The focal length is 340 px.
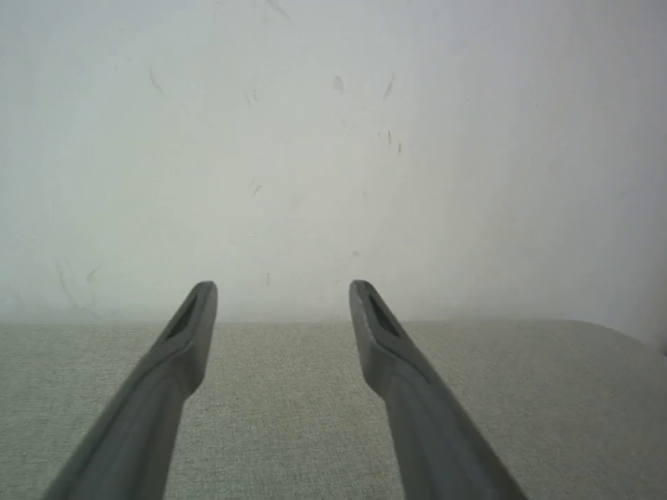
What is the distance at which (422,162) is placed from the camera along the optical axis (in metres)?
0.47

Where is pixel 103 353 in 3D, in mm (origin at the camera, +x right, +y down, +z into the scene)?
(-191, 87, 267)

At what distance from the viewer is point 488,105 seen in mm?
462

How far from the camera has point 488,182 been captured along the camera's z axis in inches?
20.17

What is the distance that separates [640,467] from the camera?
246 millimetres

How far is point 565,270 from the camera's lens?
63.8cm

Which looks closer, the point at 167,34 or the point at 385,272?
the point at 167,34

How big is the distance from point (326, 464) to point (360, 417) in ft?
0.15

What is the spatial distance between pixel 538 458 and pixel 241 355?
222 millimetres

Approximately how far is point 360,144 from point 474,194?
194mm

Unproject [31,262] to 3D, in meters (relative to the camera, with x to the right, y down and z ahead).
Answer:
(-0.356, 0.016, 0.363)

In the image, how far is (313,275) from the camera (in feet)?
1.59

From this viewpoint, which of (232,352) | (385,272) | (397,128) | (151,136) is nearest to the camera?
(232,352)

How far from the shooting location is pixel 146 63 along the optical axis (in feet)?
1.06

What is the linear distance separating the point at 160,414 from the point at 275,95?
1.235ft

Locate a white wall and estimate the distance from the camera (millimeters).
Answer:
(297, 138), 403 millimeters

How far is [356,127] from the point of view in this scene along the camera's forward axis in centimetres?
42.0

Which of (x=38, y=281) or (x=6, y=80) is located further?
(x=38, y=281)
